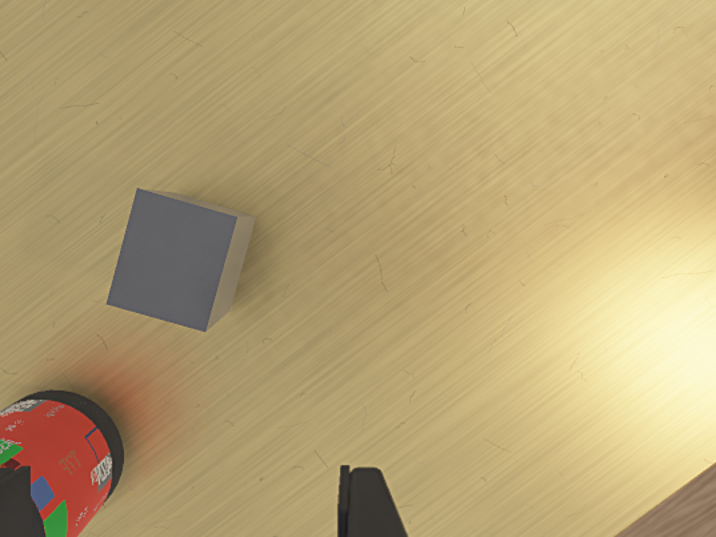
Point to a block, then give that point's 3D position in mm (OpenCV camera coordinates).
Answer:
(180, 259), at (-61, -3, 228)

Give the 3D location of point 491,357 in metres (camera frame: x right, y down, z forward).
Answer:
(0.057, 0.038, 0.287)

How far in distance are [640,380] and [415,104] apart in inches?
6.03

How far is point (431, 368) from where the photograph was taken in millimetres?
287

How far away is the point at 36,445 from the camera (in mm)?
230

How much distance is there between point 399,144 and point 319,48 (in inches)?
2.02

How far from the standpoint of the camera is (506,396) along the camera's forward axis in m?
0.289

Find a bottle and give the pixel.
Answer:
(60, 464)

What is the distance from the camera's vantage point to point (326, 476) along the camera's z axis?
0.289 meters

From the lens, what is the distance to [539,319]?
0.286 meters

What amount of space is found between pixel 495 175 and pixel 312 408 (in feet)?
0.413

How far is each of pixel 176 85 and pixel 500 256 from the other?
153 millimetres

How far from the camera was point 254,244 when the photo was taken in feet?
0.919

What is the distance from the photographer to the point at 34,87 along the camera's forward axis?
0.272m

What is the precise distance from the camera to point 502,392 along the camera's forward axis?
28.8cm

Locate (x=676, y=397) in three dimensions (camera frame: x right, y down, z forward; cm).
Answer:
(13.9, 5.6, 29.1)
